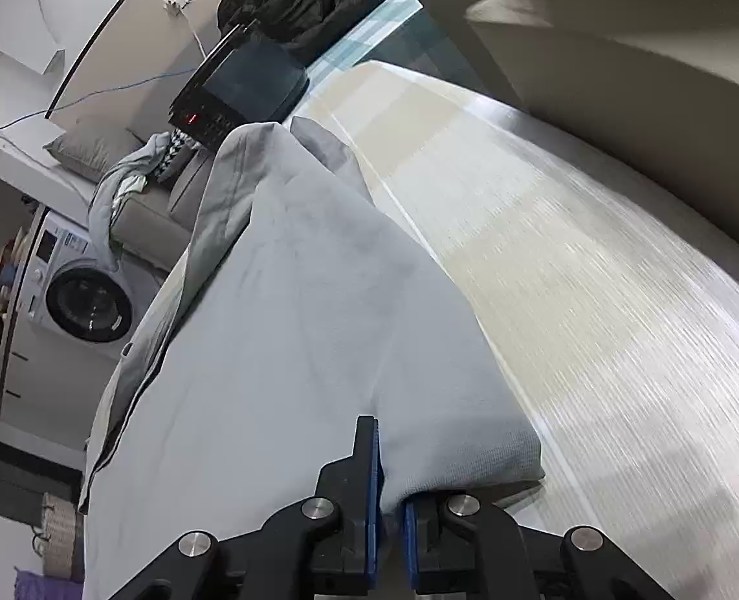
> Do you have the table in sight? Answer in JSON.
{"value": true}
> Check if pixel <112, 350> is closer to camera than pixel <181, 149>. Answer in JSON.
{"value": false}
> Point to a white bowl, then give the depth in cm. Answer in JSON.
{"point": null, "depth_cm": null}
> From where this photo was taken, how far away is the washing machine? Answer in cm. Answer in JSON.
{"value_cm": 156.9}
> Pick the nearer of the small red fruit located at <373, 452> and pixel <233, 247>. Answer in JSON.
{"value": null}
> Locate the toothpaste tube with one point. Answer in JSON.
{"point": null}
